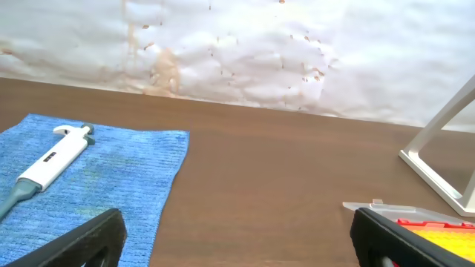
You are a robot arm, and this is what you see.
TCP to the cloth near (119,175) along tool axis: 197 mm
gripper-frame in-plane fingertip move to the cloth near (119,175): 173 mm left, 130 mm down
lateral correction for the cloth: left
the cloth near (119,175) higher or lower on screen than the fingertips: higher
